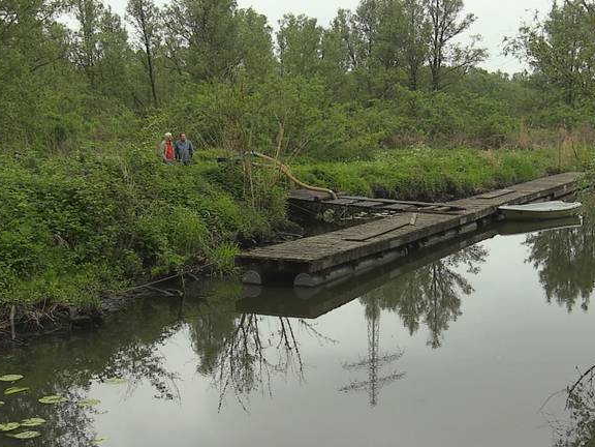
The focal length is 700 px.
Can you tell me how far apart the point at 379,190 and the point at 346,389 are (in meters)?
13.0

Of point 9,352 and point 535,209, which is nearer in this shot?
point 9,352

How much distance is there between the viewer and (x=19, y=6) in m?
17.2

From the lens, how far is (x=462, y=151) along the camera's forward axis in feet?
87.8

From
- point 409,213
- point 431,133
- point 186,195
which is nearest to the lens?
point 186,195

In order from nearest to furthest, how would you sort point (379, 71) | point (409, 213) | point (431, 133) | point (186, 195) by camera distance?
point (186, 195) < point (409, 213) < point (431, 133) < point (379, 71)

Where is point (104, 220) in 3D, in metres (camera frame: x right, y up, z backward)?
(-2.83, 0.04, -10.43)

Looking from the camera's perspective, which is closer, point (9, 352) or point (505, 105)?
point (9, 352)

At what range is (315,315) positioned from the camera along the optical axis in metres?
9.85

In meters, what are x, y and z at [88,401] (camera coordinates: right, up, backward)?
(-1.98, -1.69, -6.75)

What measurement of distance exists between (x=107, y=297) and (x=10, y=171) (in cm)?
260

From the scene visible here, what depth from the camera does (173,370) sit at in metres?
7.76

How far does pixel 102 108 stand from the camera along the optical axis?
33.8 m

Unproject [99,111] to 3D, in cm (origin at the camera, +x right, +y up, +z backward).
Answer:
(-883, 502, -3175)

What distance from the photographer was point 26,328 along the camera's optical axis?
856 cm

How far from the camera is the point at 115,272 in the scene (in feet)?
33.3

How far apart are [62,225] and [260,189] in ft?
17.1

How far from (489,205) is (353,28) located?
101 ft

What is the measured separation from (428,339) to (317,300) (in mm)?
2349

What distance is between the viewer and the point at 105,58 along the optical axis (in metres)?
38.1

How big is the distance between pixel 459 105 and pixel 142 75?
55.5 ft

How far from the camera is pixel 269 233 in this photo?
558 inches

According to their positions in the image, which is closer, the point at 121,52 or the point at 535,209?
the point at 535,209
